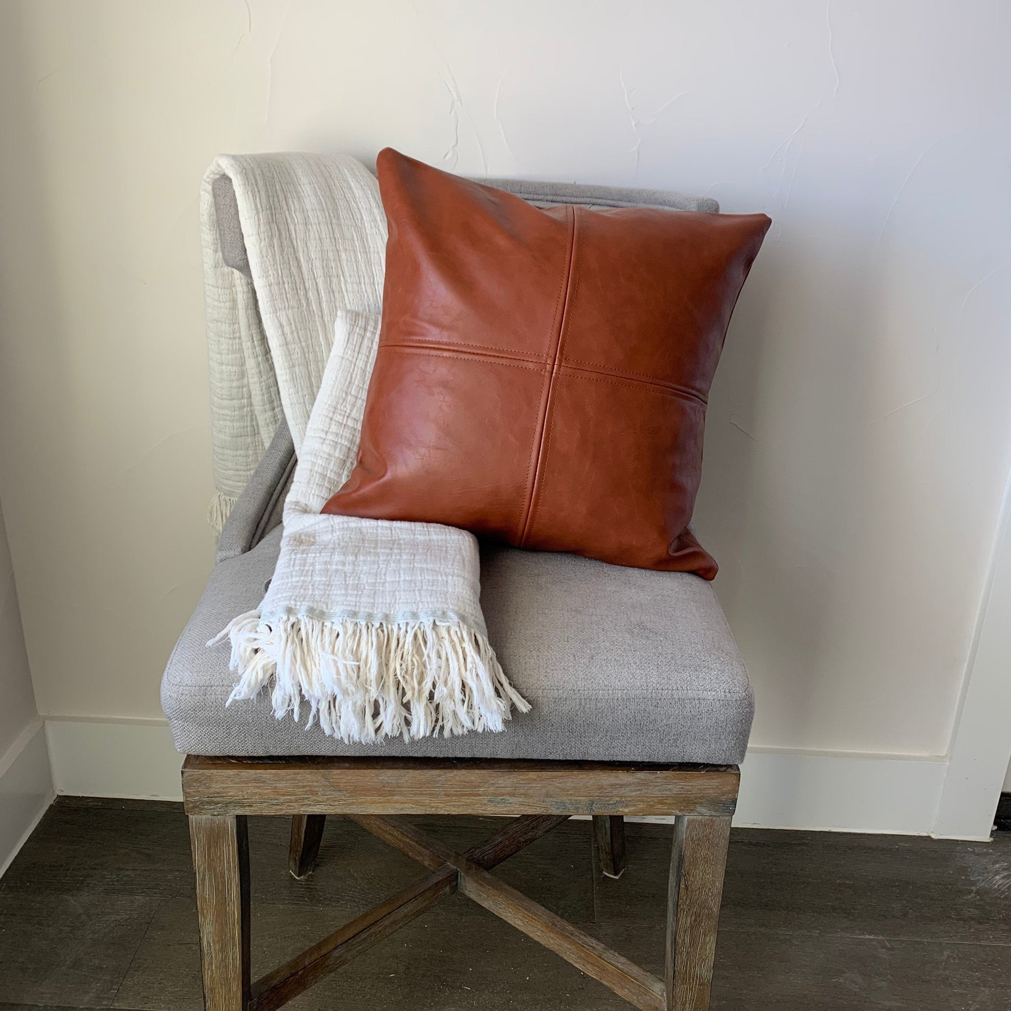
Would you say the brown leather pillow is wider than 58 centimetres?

no

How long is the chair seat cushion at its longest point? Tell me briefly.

It's about 51 centimetres long.

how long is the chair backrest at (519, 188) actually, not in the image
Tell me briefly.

Maybe 53 centimetres.

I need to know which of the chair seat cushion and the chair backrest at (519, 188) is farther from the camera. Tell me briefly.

The chair backrest, I'd say.

